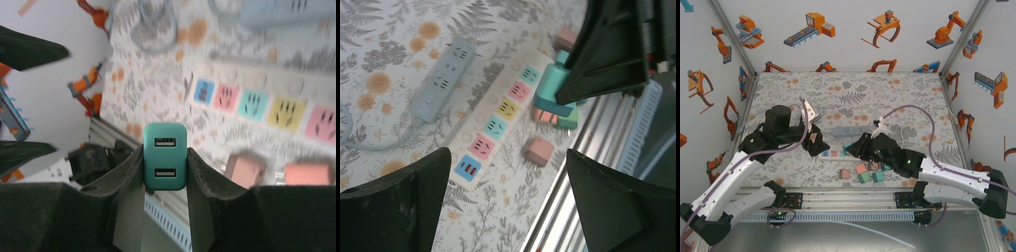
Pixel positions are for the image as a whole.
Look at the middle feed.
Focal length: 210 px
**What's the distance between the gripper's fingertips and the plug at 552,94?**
9.0 cm

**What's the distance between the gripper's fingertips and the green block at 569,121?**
27.5 cm

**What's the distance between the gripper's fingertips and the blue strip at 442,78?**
27.6 cm

